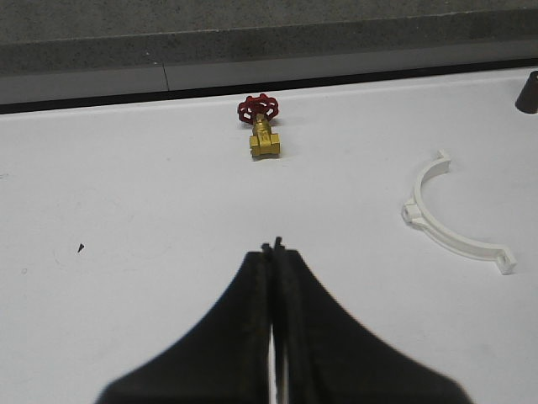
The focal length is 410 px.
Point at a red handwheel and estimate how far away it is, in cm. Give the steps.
Pixel: (262, 104)
Endpoints: (238, 112), (277, 103)
Size in pixels = √((277 - 238)² + (112 - 103)²) = 40 px
Actual size ≈ 5.0 cm
Distance from the camera = focal length × actual size / size in pixels = 410 × 5.0 / 40 = 51.2 cm
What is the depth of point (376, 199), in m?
0.45
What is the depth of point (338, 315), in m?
0.08
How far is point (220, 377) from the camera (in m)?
0.06
